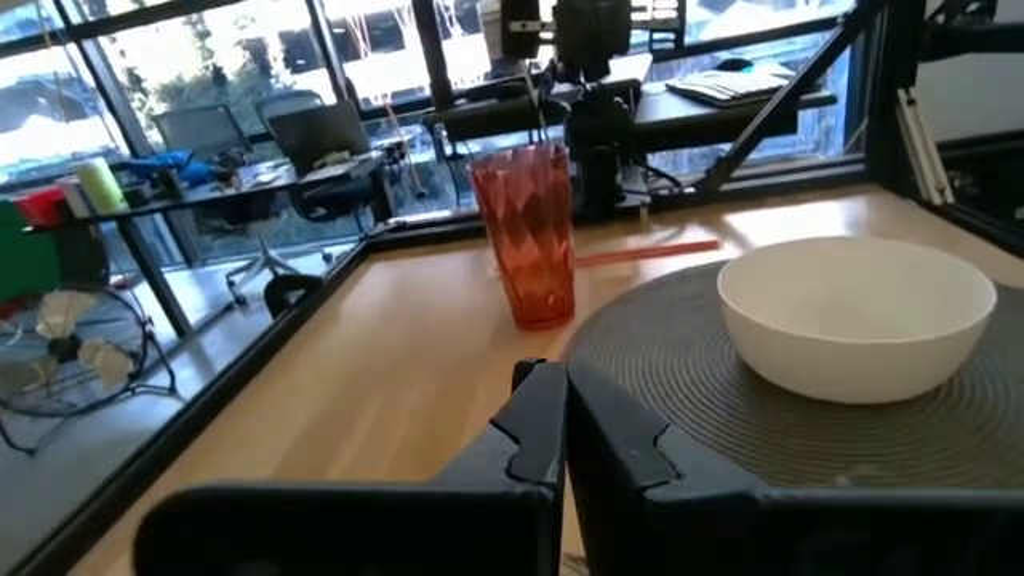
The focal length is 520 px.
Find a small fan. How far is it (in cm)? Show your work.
Location: (72, 336)
Edge pixels: (73, 290), (73, 415)
Apparent span = 415 − 290 = 125 px
Real span ≈ 56.8 cm
Depth = focal length × real span / apparent span = 520 × 56.8 / 125 = 236.3 cm
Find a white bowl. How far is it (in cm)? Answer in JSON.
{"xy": [855, 312], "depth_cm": 40.6}
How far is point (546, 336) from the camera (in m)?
0.494
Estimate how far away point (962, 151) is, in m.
0.655
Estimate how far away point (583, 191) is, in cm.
75.5
